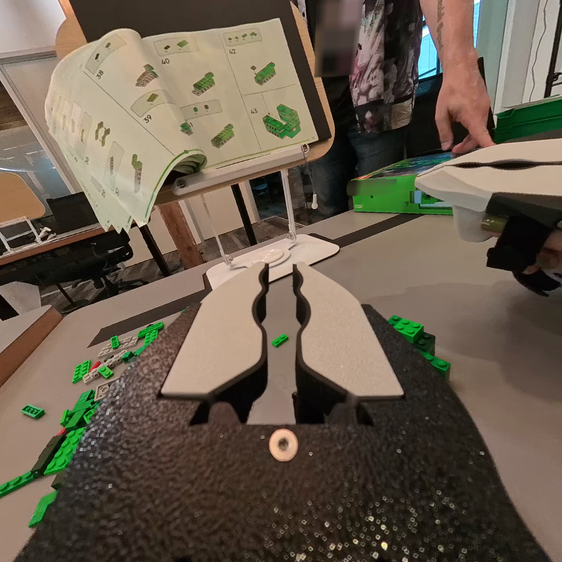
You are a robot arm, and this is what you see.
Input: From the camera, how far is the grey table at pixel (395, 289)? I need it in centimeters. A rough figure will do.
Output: 27
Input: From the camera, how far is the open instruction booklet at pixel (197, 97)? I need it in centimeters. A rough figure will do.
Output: 32
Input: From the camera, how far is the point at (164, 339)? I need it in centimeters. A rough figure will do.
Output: 8
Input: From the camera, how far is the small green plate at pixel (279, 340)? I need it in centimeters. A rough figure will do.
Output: 24
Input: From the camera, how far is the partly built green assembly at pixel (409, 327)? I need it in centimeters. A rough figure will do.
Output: 18
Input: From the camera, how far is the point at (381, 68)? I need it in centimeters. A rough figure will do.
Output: 67
